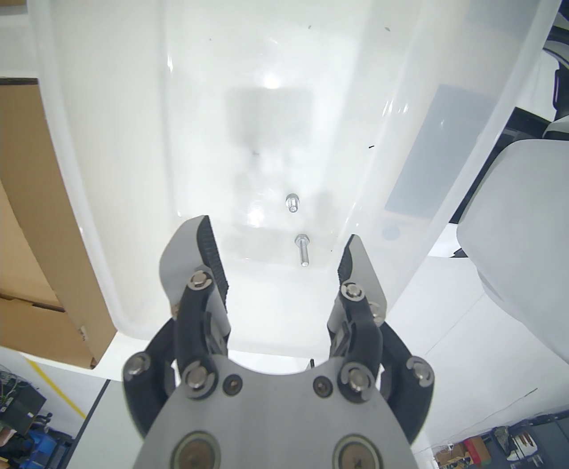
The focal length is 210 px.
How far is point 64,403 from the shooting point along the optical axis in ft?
7.356

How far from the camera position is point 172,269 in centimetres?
9.6

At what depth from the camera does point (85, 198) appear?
7.99 inches

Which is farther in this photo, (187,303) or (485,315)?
(485,315)

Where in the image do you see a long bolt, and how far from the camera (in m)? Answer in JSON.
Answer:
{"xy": [302, 245], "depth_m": 0.220}

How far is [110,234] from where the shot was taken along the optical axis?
22.6 cm

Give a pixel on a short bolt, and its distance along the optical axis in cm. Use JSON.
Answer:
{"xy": [292, 203], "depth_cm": 20.0}

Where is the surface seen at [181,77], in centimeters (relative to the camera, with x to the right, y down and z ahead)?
(-7.2, -12.0, 15.4)

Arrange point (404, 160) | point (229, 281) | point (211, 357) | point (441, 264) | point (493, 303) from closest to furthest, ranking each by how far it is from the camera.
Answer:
point (211, 357) < point (404, 160) < point (229, 281) < point (441, 264) < point (493, 303)

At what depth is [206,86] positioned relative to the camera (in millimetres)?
158

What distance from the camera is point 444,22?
0.132 metres

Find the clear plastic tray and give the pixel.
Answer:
(111, 222)

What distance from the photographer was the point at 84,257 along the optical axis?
0.730 ft

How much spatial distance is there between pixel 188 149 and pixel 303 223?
127 millimetres

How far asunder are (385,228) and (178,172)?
212 millimetres

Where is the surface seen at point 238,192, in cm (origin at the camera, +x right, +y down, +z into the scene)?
(-3.6, -4.2, 20.2)

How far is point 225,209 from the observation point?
21.2cm

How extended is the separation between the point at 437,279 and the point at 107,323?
55.55 inches

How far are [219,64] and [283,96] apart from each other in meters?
0.051

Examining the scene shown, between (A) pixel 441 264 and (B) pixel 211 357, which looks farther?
(A) pixel 441 264
